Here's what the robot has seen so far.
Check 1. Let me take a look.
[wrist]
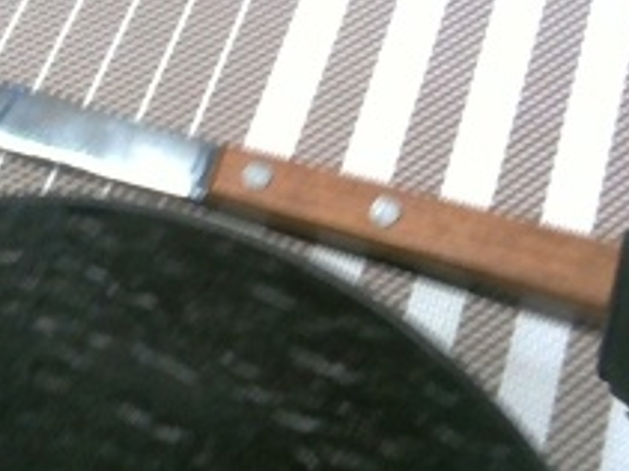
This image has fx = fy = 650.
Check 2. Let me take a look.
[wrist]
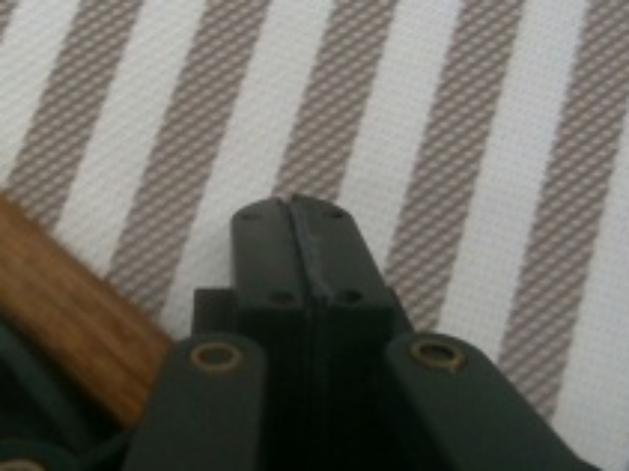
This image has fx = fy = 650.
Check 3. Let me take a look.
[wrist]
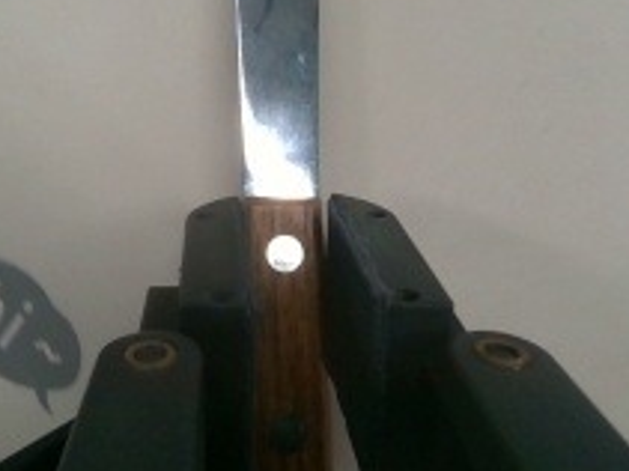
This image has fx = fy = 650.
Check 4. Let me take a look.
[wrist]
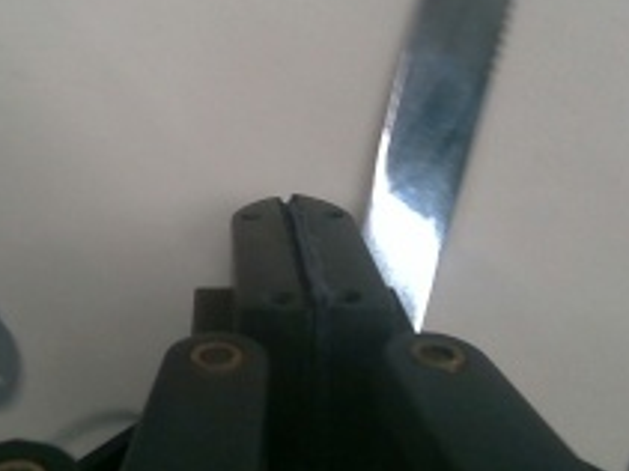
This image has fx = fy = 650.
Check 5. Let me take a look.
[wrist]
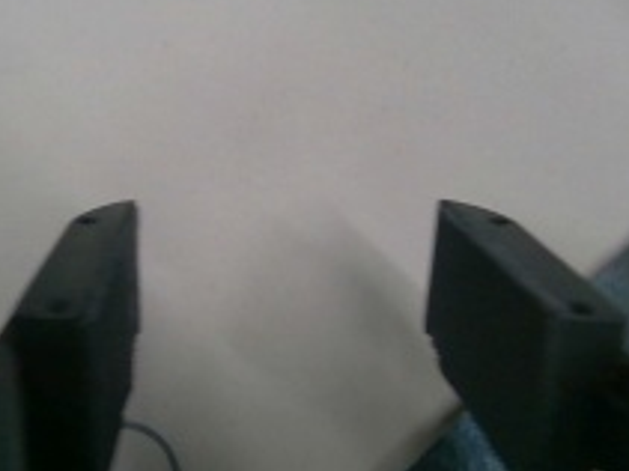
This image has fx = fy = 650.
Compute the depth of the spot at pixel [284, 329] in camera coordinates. ~13.1 centimeters
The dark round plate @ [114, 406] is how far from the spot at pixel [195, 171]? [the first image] ~5.2 centimeters
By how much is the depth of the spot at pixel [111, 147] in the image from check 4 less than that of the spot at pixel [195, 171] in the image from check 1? 2.3 centimeters
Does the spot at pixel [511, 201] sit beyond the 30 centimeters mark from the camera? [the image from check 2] No
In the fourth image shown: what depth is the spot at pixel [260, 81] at ~11.9 centimeters
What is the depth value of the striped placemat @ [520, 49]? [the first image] ~16.2 centimeters
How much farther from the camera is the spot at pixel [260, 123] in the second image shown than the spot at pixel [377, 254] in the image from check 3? 3.3 centimeters
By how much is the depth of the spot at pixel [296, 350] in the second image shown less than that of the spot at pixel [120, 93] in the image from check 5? 6.3 centimeters
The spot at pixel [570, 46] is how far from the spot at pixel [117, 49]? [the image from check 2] ~8.4 centimeters
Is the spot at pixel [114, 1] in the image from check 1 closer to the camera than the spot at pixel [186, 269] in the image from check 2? No
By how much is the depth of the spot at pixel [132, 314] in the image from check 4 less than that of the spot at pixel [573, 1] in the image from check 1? 5.5 centimeters
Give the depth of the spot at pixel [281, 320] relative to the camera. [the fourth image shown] ~7.8 centimeters
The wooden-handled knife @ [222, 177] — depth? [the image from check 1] ~13.2 centimeters
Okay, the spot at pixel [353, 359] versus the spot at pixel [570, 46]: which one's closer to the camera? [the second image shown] The spot at pixel [353, 359]
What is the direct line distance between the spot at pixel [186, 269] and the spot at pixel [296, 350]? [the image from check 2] ~4.3 centimeters
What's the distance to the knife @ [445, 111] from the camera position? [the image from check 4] ~12.1 centimeters
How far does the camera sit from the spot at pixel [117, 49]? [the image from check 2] ~11.5 centimeters
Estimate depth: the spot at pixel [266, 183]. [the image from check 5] ~13.6 centimeters
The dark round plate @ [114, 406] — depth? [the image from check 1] ~11.5 centimeters
